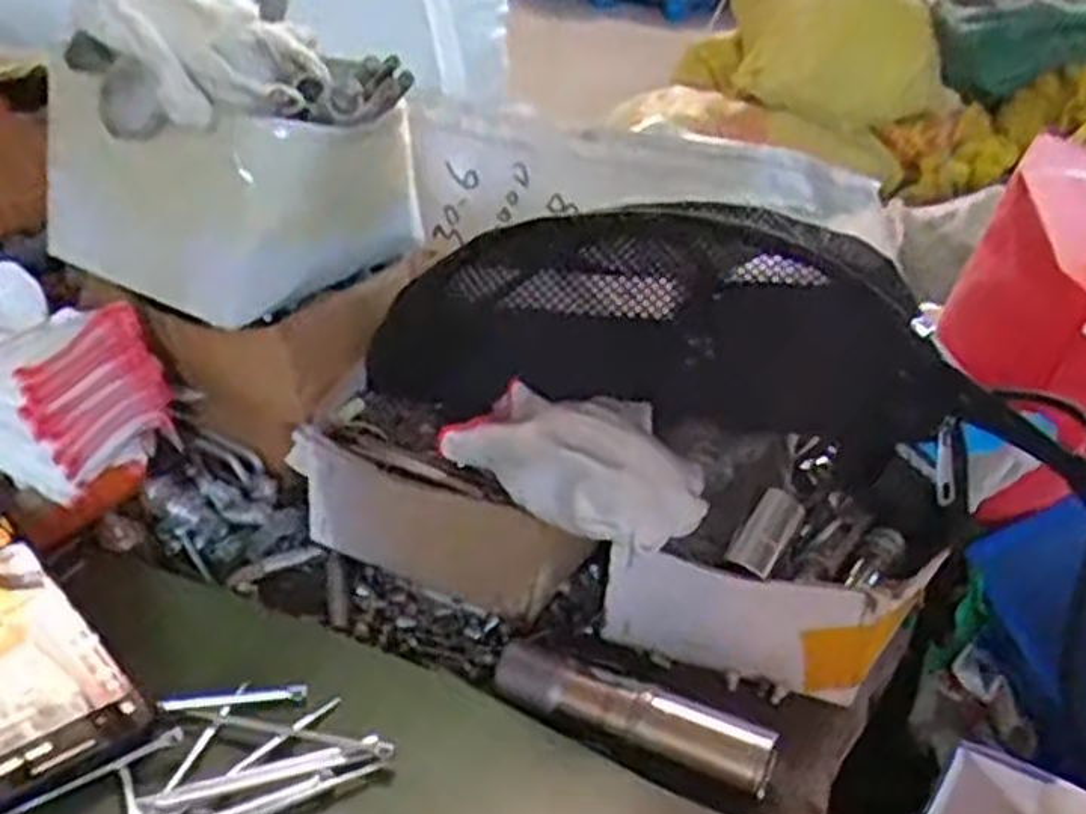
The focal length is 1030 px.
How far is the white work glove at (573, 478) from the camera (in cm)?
46.8
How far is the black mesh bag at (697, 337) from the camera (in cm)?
49.3
